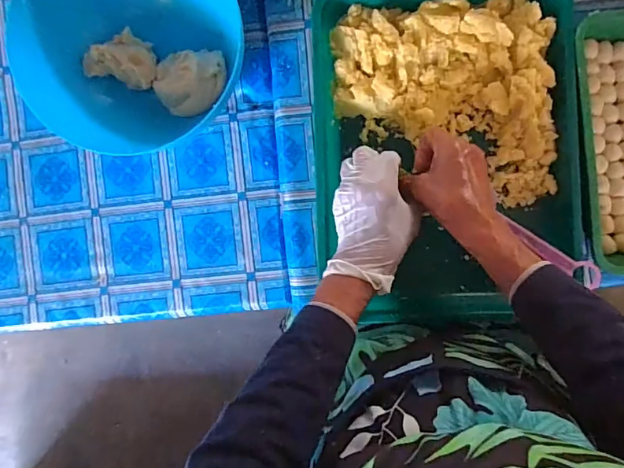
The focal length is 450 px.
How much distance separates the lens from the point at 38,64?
49.7cm

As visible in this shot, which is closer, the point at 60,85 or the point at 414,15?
the point at 414,15

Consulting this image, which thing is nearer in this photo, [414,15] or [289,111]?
[414,15]

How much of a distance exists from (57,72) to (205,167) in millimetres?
191

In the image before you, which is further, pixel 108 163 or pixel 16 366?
pixel 16 366

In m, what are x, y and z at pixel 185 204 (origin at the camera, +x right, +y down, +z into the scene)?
(-0.158, -0.038, 0.576)

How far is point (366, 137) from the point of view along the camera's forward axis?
509mm

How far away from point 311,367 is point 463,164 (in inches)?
8.98

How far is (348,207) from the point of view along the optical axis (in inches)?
16.94

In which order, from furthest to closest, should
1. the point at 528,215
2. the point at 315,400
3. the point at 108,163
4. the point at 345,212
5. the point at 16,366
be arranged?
1. the point at 16,366
2. the point at 108,163
3. the point at 528,215
4. the point at 345,212
5. the point at 315,400

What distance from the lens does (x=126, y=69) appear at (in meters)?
0.537

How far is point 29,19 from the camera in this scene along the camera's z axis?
0.482 m

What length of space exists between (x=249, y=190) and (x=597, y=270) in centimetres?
39.4

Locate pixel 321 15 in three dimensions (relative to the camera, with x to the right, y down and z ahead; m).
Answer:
(0.010, -0.231, 0.461)

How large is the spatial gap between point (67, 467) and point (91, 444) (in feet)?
0.251

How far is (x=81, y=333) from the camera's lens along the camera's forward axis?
54.38 inches

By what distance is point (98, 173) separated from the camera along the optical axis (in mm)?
584

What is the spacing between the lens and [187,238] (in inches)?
22.70

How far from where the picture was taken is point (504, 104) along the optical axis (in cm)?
46.2

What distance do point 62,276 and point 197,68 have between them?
31.3 centimetres

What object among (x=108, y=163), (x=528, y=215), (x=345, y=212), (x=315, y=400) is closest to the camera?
(x=315, y=400)

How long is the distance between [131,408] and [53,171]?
3.447 feet

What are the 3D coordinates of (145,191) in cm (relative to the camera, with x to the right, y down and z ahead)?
(-20.8, -5.6, 58.1)
